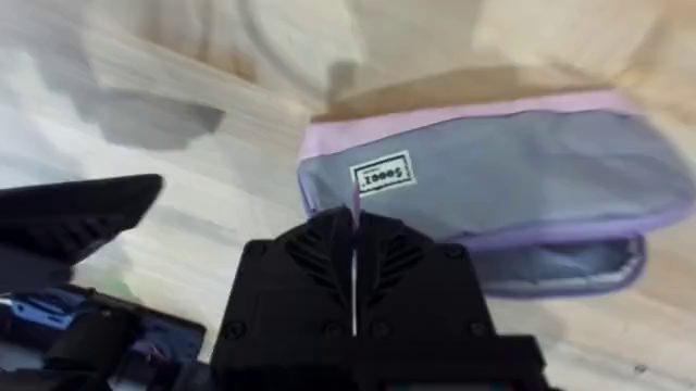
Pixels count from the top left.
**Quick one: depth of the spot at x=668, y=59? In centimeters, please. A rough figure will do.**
24 cm.

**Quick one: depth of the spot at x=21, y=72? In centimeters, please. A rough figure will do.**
28 cm.

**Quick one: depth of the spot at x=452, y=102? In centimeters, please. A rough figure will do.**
26 cm.

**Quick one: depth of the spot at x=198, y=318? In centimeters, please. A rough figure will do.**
43 cm.

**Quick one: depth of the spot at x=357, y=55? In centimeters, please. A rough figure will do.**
25 cm.

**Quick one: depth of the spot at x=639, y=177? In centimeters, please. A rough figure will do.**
20 cm.

